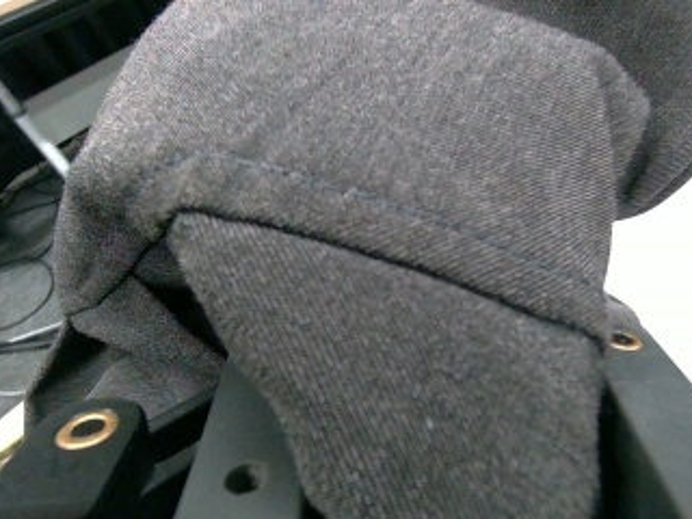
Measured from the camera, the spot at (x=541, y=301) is 0.06 meters away.
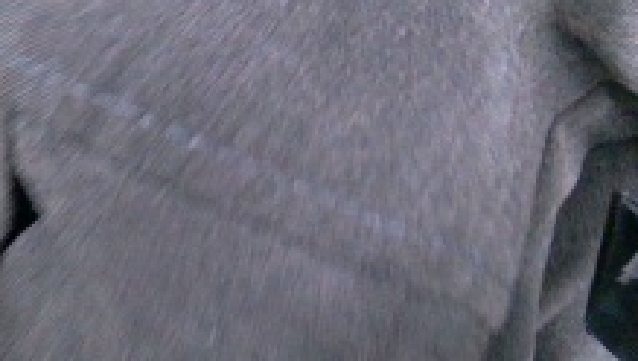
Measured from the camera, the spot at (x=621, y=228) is 0.09 meters away.
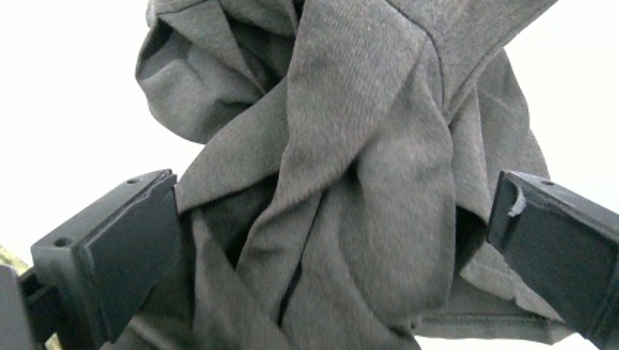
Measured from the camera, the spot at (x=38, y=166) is 0.22 meters away.
